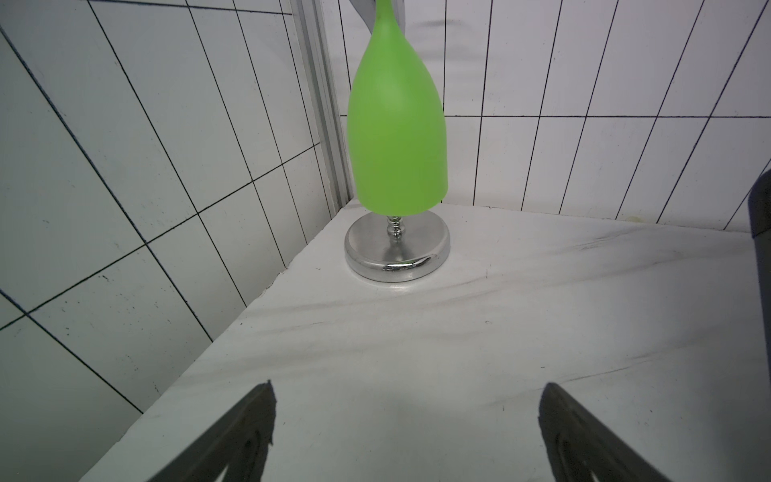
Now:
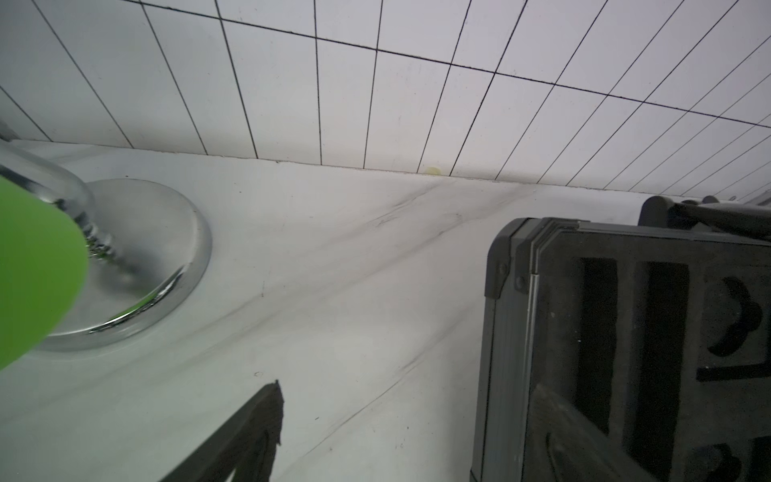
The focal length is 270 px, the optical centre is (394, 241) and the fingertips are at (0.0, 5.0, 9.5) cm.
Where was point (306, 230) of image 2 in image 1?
[515, 246]
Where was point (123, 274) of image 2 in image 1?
[398, 254]
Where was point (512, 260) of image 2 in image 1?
out of view
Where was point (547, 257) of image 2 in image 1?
out of view
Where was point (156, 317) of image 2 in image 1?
[419, 275]
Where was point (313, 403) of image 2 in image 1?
[537, 356]
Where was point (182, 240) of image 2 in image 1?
[438, 236]
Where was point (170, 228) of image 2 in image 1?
[432, 228]
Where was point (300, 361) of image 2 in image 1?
[522, 323]
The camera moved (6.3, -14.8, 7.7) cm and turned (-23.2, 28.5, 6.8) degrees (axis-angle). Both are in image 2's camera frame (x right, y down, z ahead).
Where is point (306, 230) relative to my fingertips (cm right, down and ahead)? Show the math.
Same point in image 1: (515, 246)
Lens distortion: small
Corrected for the turn = (515, 246) rotated by (23.2, -28.5, -6.8) degrees = (369, 127)
Parallax in y = 127 - 230 = -103 px
Pixels from centre = 127 - 241 = -114 px
Depth = (focal length × move down - pixels from centre × move ahead) / parallax = (270 × (-14.8) - (-114) × 7.7) / (-103) = (-3996 - (-877.8)) / (-103) = -3118.2 / (-103) = 30.3 cm
Right of the camera = (x - centre x) × depth / focal length = (306 - 394) × 30.3 / 270 = -9.9 cm
Down from the camera = (y - centre y) × depth / focal length = (230 - 241) × 30.3 / 270 = -1.2 cm
From the fingertips = (right, down, depth) - fingertips = (-9.9, -1.2, 30.3) - (0.0, 5.0, 9.5) = (-9.9, -6.2, 20.8) cm
If I closed now, would that point be between the fingertips? no
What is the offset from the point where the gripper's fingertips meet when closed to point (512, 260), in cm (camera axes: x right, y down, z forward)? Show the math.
Same point in image 1: out of view, so can't triangulate
Depth ≈ 15.1 cm
Right of the camera = (x - centre x) × depth / focal length = (512 - 394) × 15.1 / 270 = 6.6 cm
Down from the camera = (y - centre y) × depth / focal length = (260 - 241) × 15.1 / 270 = 1.1 cm
From the fingertips = (right, down, depth) - fingertips = (6.6, 1.1, 15.1) - (0.0, 5.0, 9.5) = (6.6, -3.9, 5.6) cm
If I closed now, would that point be between the fingertips? no
